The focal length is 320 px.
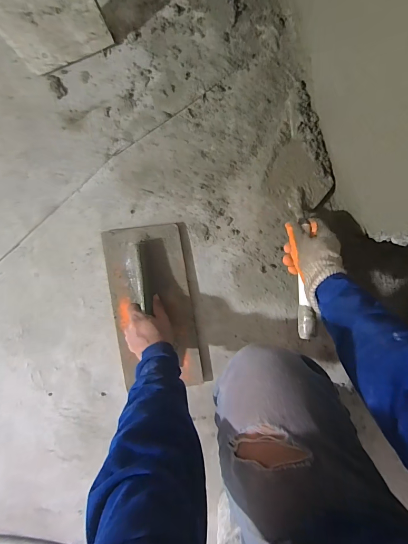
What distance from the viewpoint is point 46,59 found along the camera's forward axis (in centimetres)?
54.4

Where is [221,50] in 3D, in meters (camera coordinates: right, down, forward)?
(0.031, -0.392, 0.563)

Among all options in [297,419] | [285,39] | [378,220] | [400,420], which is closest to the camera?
[400,420]

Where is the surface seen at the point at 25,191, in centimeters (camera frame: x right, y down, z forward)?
(-34.5, -15.5, 61.6)

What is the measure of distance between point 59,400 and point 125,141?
0.555m

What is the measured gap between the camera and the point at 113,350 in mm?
658

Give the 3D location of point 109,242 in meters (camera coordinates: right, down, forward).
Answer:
(-0.183, -0.058, 0.617)

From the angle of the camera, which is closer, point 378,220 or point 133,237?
point 378,220

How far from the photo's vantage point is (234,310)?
0.645m

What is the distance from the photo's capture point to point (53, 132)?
1.953 feet

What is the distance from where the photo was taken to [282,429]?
33.2 cm

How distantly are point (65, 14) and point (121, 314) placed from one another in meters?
0.507

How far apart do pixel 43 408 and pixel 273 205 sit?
2.115 ft

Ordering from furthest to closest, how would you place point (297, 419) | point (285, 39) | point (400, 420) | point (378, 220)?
point (285, 39), point (378, 220), point (297, 419), point (400, 420)

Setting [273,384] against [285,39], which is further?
[285,39]

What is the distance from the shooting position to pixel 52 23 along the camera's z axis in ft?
1.638

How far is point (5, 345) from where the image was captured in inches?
26.21

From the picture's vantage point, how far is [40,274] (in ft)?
2.095

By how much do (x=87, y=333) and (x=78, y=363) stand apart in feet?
0.232

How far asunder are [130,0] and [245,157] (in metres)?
0.332

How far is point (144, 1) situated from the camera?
553 millimetres

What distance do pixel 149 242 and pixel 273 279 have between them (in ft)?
0.838

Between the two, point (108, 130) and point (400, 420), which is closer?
point (400, 420)
